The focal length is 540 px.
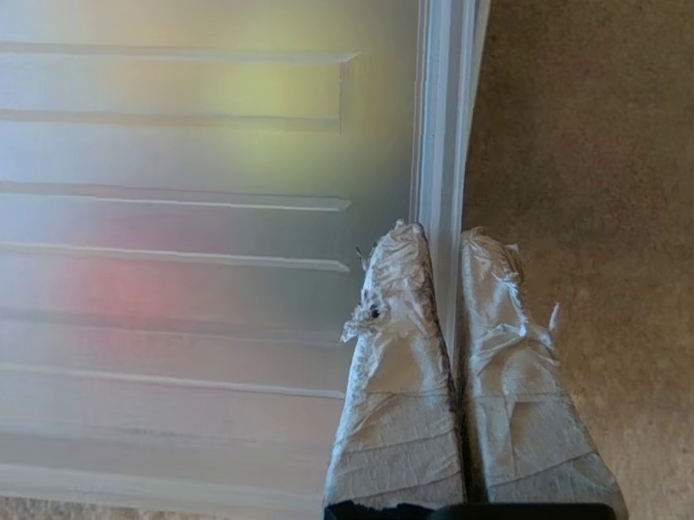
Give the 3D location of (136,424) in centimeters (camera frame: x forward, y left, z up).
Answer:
(25.4, 9.6, -7.6)

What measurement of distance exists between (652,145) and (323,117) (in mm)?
133

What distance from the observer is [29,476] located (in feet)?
0.891

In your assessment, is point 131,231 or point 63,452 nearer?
point 131,231

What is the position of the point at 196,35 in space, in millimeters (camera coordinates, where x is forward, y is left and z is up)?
(210, 56, 84)

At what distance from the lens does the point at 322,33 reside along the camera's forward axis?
0.204 m

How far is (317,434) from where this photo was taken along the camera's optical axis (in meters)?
0.239

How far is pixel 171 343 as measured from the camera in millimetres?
242

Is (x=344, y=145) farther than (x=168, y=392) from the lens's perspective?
No

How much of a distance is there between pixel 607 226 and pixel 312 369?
5.52 inches

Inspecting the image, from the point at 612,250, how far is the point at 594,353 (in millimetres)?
48

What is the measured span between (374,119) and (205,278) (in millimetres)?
96

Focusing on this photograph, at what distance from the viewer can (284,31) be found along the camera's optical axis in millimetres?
205

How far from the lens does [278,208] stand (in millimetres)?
221

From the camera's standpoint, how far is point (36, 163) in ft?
0.755

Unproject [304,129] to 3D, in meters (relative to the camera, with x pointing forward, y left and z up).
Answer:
(0.213, 0.016, 0.050)

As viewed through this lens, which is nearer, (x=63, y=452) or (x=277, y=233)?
(x=277, y=233)

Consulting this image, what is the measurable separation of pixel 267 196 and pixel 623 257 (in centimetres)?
15.2

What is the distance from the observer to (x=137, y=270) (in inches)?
9.27

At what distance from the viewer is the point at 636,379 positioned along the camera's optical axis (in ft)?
0.766

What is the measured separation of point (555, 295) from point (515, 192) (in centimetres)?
4.9
